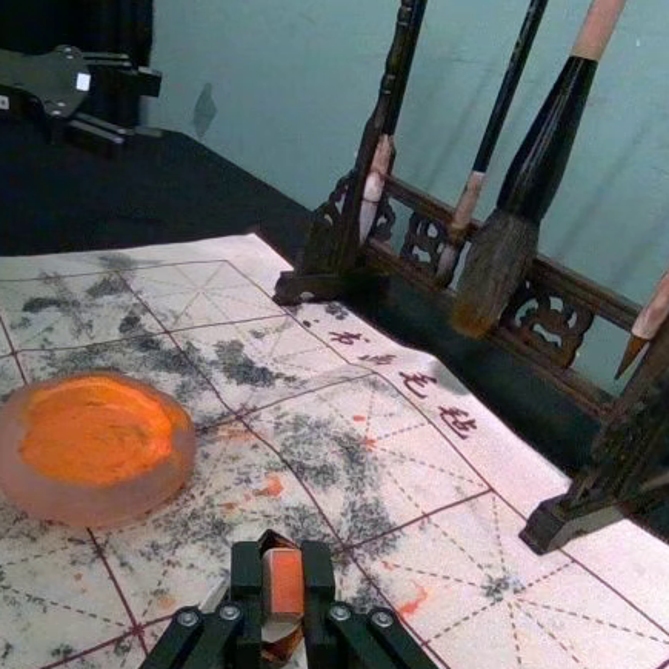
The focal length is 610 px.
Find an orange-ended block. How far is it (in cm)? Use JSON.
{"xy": [280, 562], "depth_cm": 15.2}
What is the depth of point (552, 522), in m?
0.275
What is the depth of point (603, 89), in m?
0.393
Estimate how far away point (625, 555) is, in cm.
28.5
